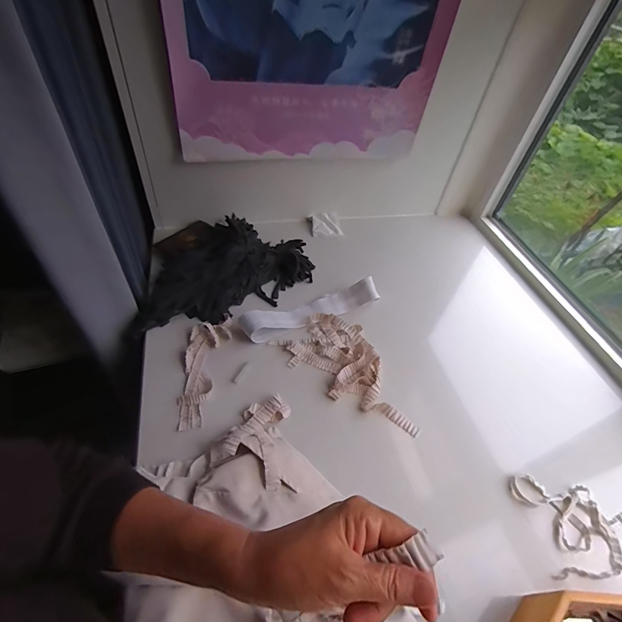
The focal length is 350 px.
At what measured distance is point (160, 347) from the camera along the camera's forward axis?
2.102ft

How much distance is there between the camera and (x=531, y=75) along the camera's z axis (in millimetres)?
802

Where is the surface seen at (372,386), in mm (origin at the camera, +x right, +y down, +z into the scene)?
(107, 131, 614)

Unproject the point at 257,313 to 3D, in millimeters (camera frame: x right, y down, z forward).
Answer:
(-100, 4, 667)

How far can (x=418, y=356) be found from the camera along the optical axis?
1.442m

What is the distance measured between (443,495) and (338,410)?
1.058 metres

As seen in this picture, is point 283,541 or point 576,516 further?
point 576,516

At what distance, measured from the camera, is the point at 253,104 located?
2.263ft

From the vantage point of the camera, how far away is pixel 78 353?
82.6cm

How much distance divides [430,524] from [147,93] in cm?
163.6

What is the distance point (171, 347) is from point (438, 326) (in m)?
1.063

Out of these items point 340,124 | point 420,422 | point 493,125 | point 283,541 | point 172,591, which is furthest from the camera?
point 420,422

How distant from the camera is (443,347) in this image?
1389 mm

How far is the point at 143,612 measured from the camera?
391 millimetres

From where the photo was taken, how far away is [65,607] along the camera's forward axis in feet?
0.856

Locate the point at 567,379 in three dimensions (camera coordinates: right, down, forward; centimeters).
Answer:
(86.4, 22.9, 118.8)

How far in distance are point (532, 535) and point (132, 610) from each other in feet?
4.087

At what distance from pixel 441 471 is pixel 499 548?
0.953 ft

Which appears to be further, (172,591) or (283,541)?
(172,591)

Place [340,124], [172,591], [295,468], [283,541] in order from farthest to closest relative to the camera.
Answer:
[340,124] → [295,468] → [172,591] → [283,541]

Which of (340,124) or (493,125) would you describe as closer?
(340,124)

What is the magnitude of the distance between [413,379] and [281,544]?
132.5 cm

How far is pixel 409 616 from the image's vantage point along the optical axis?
1.331ft
